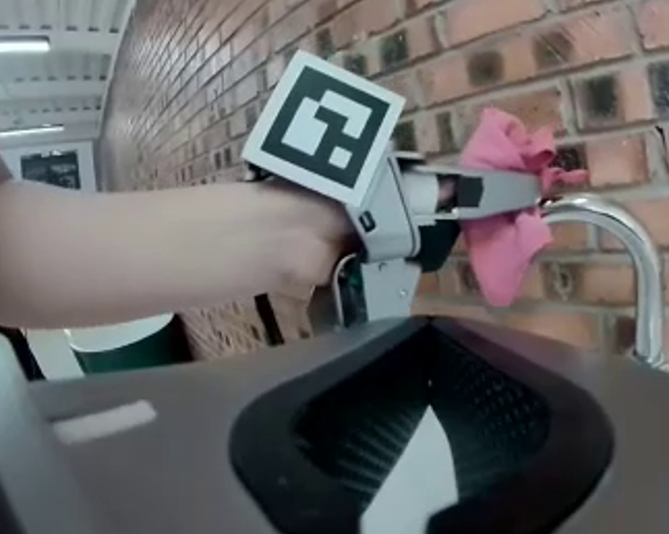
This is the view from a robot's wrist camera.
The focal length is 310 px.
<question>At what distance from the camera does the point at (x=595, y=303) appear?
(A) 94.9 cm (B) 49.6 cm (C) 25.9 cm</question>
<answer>C</answer>
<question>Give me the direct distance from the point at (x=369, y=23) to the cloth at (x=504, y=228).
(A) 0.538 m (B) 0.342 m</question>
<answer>B</answer>
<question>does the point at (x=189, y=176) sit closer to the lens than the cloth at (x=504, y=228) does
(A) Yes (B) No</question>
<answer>B</answer>
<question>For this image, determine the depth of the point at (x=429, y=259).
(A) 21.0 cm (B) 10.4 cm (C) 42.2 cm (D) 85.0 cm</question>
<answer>A</answer>
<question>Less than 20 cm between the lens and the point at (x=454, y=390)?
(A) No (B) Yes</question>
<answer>B</answer>
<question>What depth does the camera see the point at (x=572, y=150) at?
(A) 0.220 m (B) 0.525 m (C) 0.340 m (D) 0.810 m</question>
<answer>A</answer>
